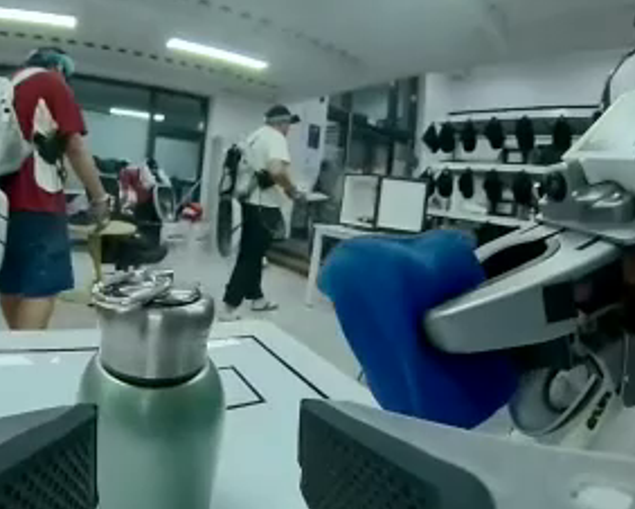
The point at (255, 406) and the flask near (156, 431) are 181 millimeters apart.
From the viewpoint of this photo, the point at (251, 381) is 330 millimeters away.
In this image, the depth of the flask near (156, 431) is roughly 123 millimeters.
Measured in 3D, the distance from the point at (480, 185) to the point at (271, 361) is 3136 millimeters.
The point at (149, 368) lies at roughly 122 millimeters from the camera.
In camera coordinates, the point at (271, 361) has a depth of 378 millimeters.
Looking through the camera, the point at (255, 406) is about 292 millimeters away.
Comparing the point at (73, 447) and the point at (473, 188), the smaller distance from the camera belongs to the point at (73, 447).
